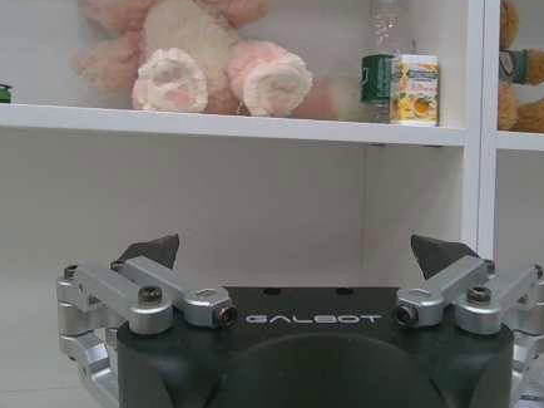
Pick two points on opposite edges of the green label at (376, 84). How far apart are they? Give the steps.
Physical span ~ 5.4 cm
Edge pixels: (376, 101), (378, 55)
Span in pixels = sqrt((378 - 376)**2 + (101 - 55)**2) = 46 px
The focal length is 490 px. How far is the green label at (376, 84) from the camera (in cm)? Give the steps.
Distance from the camera = focal length * physical span / span in pixels = 490 * 5.4 / 46 = 57.5 cm
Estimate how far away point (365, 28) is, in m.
0.727
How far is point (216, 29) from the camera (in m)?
0.561
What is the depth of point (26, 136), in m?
0.616
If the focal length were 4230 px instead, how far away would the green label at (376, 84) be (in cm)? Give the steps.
Distance from the camera = focal length * physical span / span in pixels = 4230 * 5.4 / 46 = 496.6 cm
